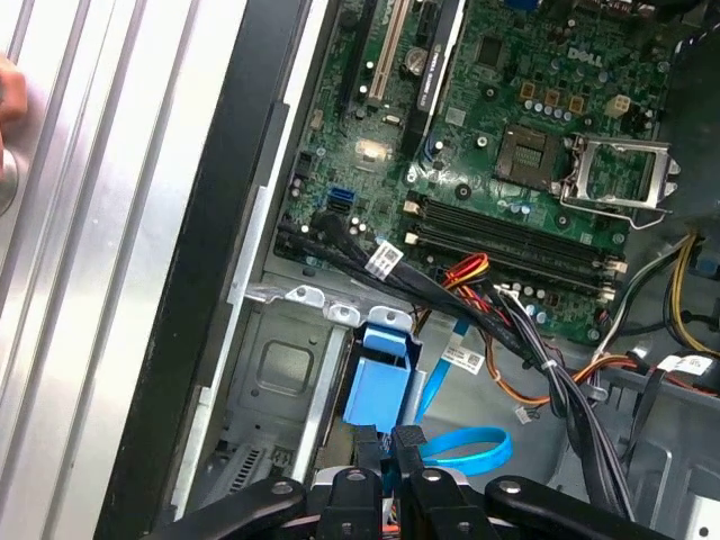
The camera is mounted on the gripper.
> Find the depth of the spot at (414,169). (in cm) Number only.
31.7
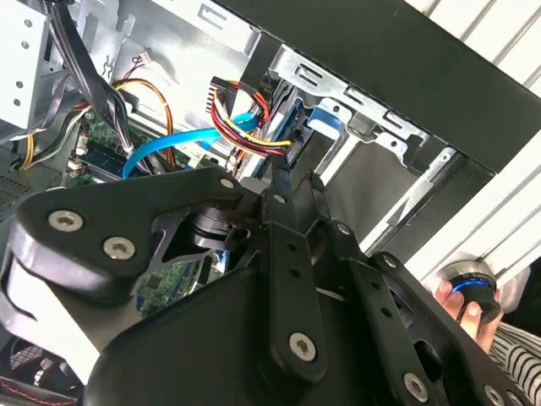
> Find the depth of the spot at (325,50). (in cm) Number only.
13.7
